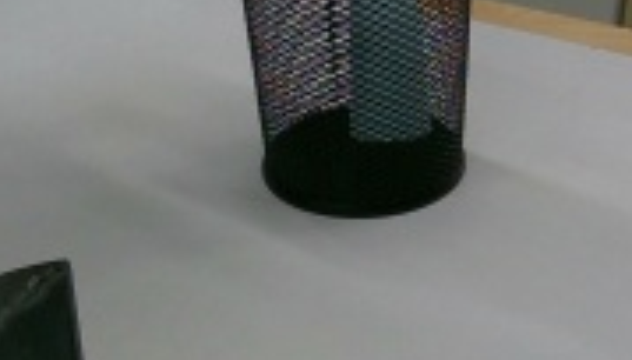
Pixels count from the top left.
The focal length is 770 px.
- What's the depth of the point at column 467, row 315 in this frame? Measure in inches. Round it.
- 9 inches
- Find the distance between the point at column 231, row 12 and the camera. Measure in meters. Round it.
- 0.50 meters
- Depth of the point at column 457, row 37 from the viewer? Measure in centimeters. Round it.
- 27 centimeters
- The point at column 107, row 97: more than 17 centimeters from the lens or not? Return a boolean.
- true
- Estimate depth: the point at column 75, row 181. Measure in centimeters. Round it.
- 32 centimeters
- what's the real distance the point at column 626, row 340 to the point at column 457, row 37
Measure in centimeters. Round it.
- 12 centimeters
